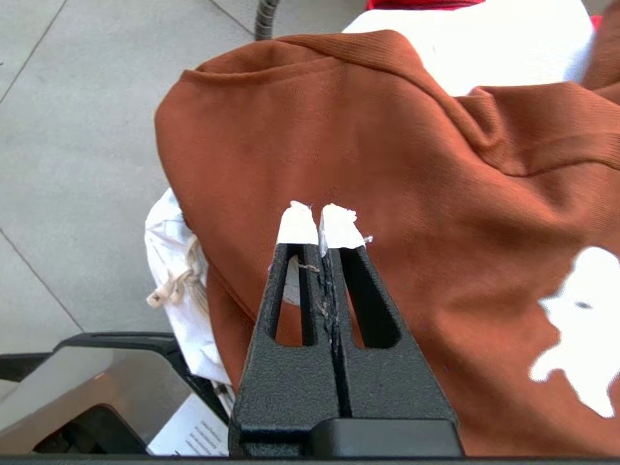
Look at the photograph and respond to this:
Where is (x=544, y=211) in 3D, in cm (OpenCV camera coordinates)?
(8.5, -0.8, 15.8)

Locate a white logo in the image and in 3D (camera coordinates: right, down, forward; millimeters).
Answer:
(595, 329), at (127, 43, 196)

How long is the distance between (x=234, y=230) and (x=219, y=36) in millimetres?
586

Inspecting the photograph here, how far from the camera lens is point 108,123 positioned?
0.741m

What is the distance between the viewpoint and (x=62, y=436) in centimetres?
46.9

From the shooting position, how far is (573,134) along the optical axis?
167 millimetres

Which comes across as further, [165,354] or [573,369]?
[165,354]

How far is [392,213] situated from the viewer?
0.172m

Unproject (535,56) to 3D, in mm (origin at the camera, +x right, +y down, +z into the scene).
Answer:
(102, -80, 198)

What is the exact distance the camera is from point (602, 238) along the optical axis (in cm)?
18.8

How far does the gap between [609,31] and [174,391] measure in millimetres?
439

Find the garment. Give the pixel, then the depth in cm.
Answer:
(447, 212), 16.4 cm

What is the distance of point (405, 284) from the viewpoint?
0.174 meters

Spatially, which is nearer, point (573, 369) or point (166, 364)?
point (573, 369)

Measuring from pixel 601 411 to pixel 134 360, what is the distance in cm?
40.5

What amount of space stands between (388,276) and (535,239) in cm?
5.6

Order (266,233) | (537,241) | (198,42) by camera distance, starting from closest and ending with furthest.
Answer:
(537,241)
(266,233)
(198,42)

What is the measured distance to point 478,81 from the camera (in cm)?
19.3

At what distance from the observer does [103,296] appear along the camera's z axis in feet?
2.436
